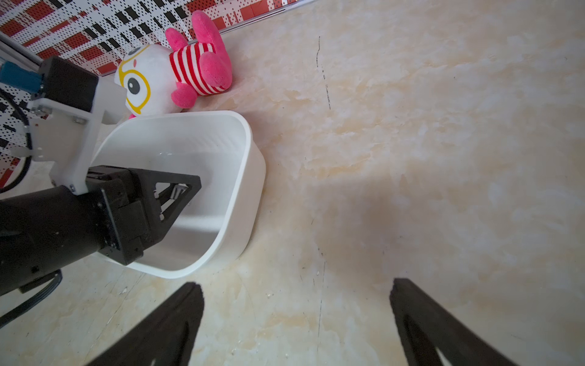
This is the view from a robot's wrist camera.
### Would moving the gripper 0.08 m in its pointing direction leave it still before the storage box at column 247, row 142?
yep

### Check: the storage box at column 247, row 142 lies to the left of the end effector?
yep

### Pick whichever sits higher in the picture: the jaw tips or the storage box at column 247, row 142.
the storage box at column 247, row 142

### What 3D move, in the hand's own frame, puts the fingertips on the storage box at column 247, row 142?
left by 0.048 m / up by 0.028 m / forward by 0.137 m

